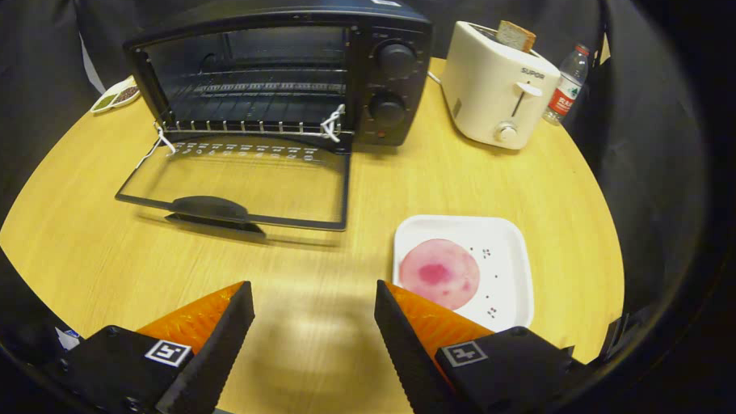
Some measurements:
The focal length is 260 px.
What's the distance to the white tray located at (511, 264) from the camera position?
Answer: 25 centimeters
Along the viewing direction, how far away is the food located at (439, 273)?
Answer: 24 centimeters
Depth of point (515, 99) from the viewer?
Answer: 28 centimeters
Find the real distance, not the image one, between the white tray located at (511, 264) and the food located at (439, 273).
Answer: 9 centimeters
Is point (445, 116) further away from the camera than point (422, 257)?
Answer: yes
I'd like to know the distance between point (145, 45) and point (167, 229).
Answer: 24 centimeters
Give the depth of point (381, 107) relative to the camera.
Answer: 25 centimeters
